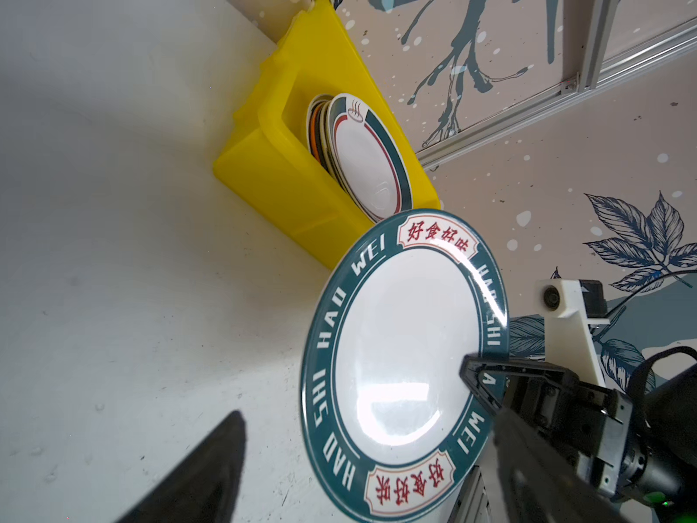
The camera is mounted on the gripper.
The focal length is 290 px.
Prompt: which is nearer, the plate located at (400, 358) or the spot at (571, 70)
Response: the plate located at (400, 358)

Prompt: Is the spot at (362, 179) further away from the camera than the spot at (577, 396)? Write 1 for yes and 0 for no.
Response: 1

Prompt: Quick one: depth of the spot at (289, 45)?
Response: 26.2 cm

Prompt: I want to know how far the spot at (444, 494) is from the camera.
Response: 19.3 cm

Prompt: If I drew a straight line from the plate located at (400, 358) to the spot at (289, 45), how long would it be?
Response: 26.4 cm

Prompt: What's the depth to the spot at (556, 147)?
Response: 61.6 cm

